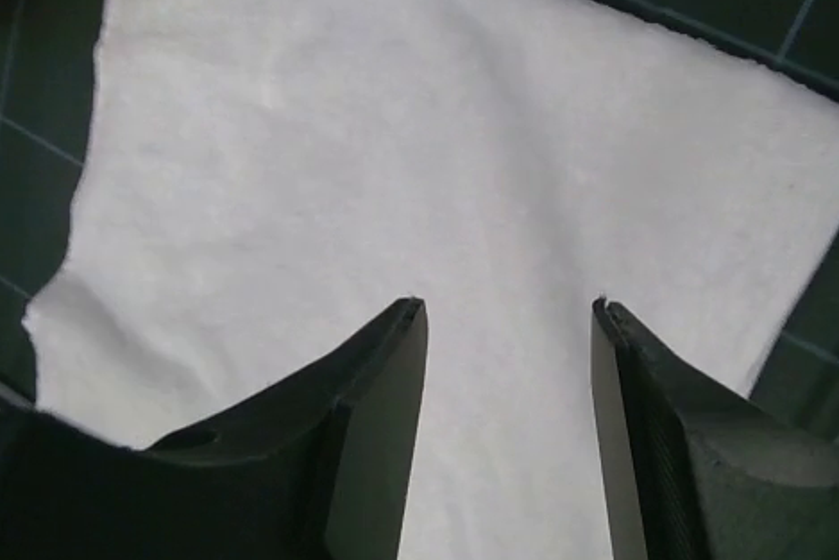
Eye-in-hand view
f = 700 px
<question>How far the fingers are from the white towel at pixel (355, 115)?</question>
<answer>Distance is 23.3 cm.</answer>
